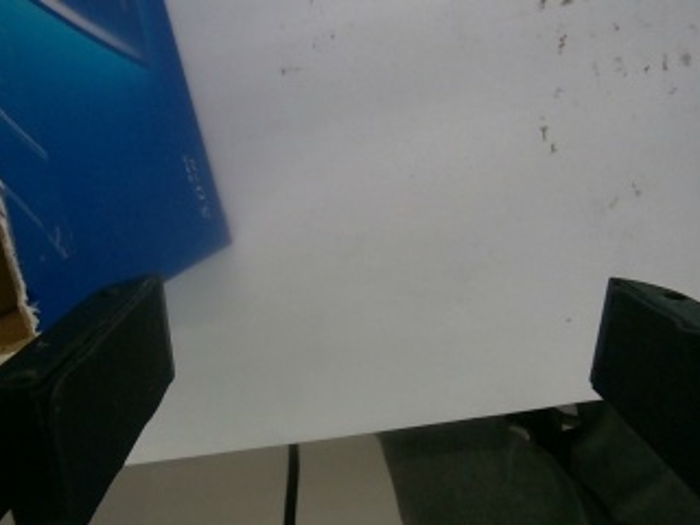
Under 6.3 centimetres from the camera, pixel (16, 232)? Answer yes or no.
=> No
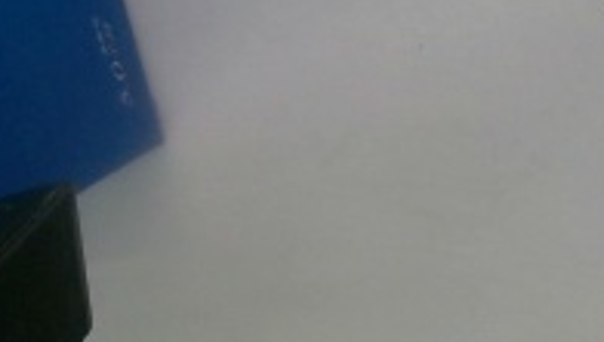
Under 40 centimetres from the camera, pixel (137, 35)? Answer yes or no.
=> Yes
